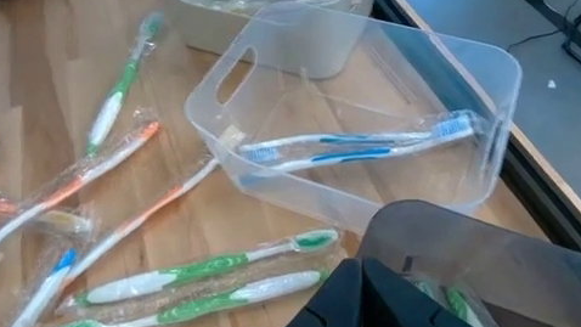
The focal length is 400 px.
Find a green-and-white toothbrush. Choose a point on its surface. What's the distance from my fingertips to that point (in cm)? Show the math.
Where the fingertips would meet: at (365, 270), depth: about 10.9 cm
Green-and-white toothbrush: at (145, 283), depth: about 26.8 cm
Ahead = object depth - fingertip depth = 26.8 - 10.9 = 15.9 cm
Right of the fingertips: about -13.5 cm
Down from the fingertips: about 3.7 cm
Total distance = sqrt(ahead^2 + right^2 + down^2) = sqrt(15.9^2 + (-13.5)^2 + 3.7^2) = 21.2 cm
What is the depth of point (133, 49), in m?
0.407
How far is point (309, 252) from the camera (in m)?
0.281
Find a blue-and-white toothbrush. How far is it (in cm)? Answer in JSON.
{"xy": [50, 287], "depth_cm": 26.4}
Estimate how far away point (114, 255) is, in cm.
28.5
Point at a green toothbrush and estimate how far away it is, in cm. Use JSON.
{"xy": [151, 26], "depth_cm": 42.6}
